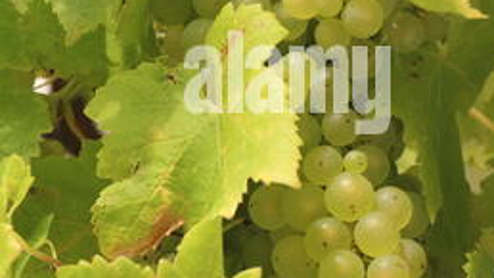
**Looking at this photo, what's the depth of the green leaf at (184, 146)? No need to be exact.**
60 cm.

**Distance from the spot at pixel (121, 45) to the green leaf at (184, 146)? No need to be exact.**
6 cm.

**Compute the depth of the spot at pixel (269, 123) in camera coordinates. No need to be exact.**
58 cm.

